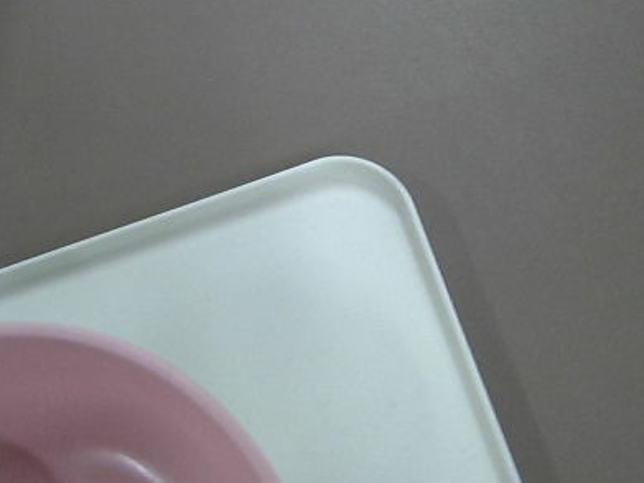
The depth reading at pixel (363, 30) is 36.6 centimeters.
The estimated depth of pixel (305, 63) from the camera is 36.5 centimeters.
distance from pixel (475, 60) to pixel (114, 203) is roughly 18.2 centimeters
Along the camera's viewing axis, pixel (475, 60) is 36.0 centimeters out.
